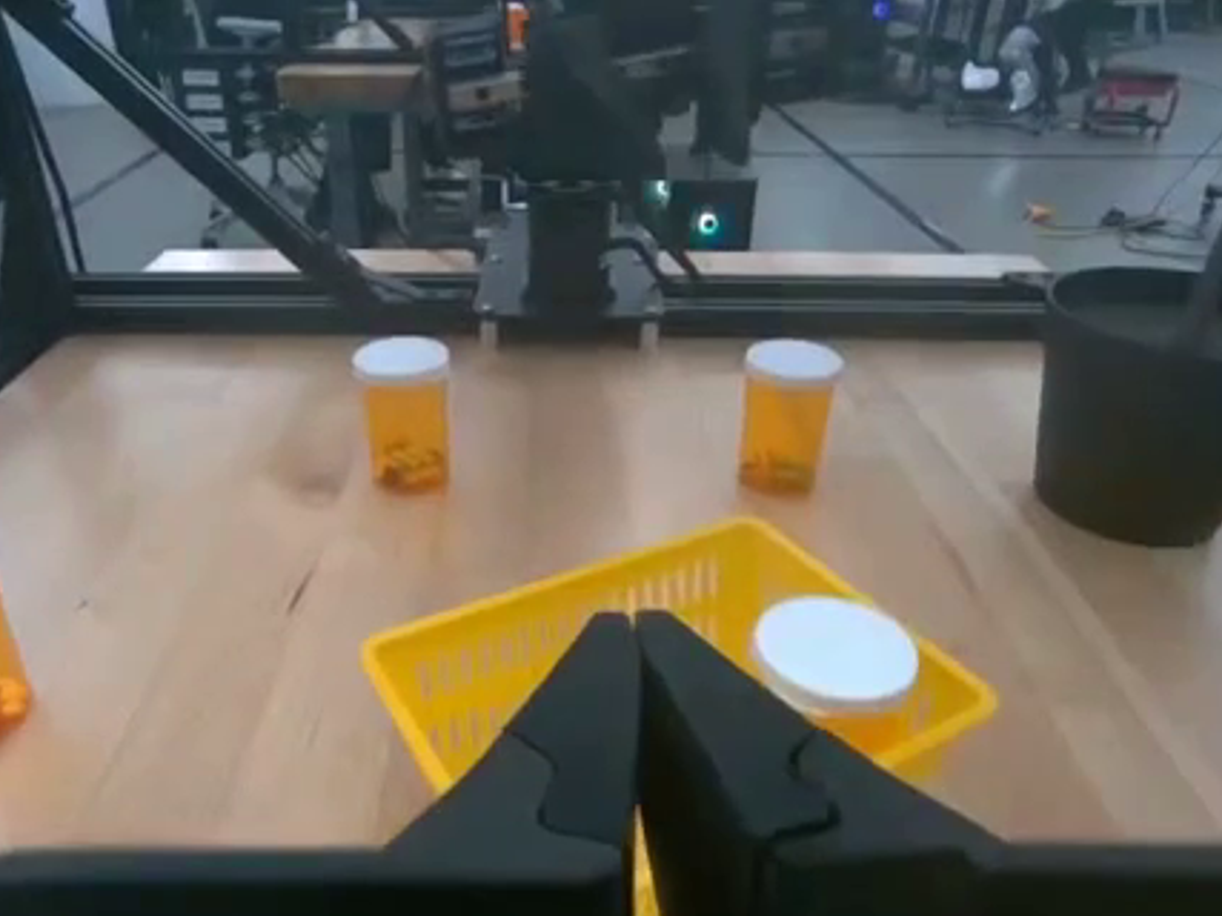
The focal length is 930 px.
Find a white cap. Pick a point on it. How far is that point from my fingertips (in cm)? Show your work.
Where the fingertips would meet: at (638, 668), depth ≈ 10.9 cm
White cap: at (834, 654), depth ≈ 26.4 cm
Ahead = object depth − fingertip depth = 26.4 − 10.9 = 15.5 cm
Right of the fingertips ≈ 7.1 cm
Down from the fingertips ≈ 2.2 cm
Total distance = √(ahead² + right² + down²) = √(15.5² + 7.1² + 2.2²) = 17.2 cm
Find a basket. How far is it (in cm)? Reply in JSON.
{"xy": [459, 665], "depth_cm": 29.7}
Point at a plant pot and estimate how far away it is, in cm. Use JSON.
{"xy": [1166, 427], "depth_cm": 38.9}
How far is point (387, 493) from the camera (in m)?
0.466
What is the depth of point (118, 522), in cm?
44.5
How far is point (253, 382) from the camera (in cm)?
57.9
